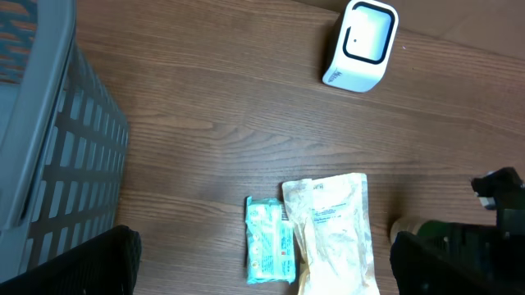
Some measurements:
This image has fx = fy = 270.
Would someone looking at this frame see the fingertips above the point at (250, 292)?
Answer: Yes.
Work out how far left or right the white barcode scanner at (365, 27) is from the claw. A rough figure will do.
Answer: Best guess: 6 in right.
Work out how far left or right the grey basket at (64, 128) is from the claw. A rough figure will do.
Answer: Best guess: 5 in left.
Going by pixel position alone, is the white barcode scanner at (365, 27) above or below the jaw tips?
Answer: The white barcode scanner at (365, 27) appears above the jaw tips in the 2D image.
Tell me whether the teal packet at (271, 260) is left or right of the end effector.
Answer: Going by the photo, right.
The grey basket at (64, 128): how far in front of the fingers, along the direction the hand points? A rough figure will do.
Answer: About 4 in along the axis.
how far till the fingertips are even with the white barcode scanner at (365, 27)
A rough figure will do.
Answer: Roughly 15 in.
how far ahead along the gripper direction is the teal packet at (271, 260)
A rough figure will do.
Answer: Still 8 in.
